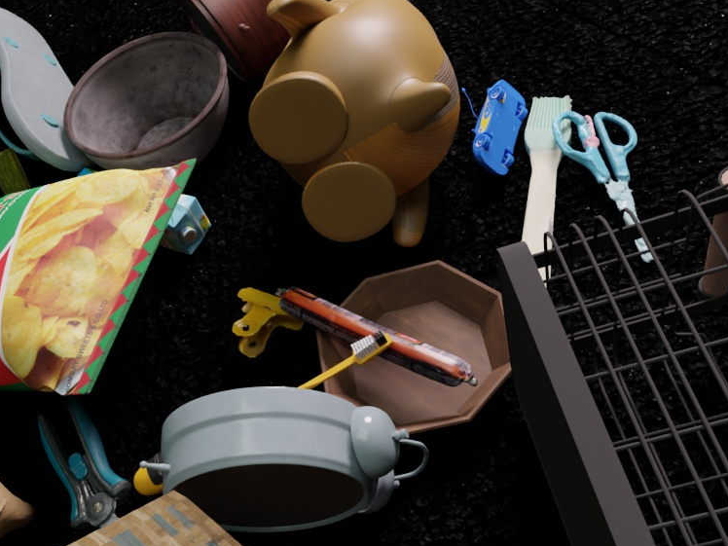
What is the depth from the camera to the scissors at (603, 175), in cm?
61.7
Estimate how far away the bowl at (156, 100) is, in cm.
76.2
